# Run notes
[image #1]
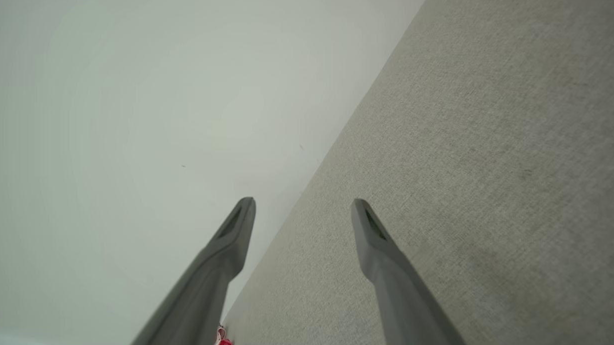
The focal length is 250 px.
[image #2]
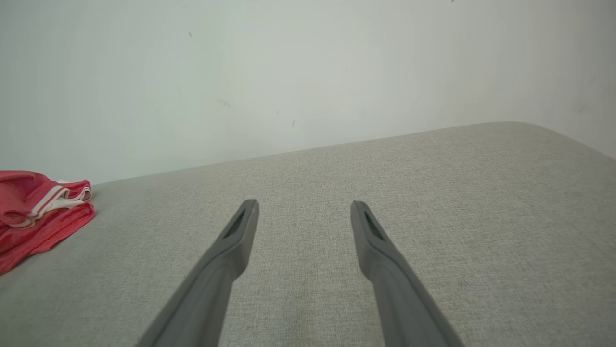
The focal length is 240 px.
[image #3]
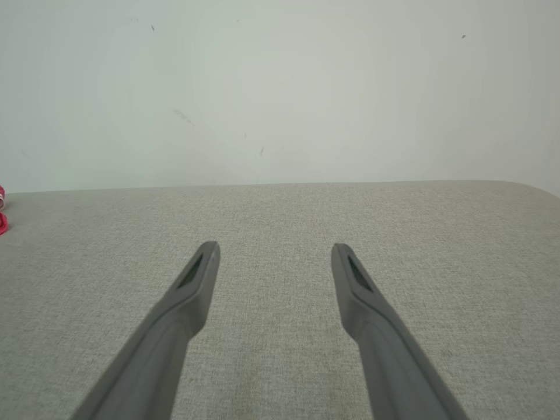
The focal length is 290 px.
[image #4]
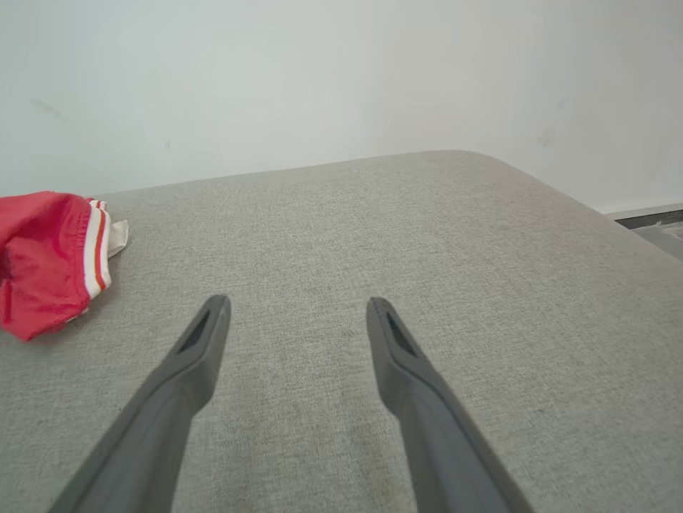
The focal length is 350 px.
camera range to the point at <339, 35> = 0.527 m
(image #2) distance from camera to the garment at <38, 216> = 0.305 m
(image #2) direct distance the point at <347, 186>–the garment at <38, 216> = 0.415 m
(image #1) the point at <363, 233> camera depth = 0.088 m
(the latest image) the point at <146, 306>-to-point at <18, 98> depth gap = 0.241 m
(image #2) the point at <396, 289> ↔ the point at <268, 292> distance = 0.144 m
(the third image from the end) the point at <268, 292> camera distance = 0.186 m
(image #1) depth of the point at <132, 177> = 0.597 m
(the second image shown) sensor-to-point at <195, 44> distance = 0.521 m
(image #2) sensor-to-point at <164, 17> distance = 0.497 m
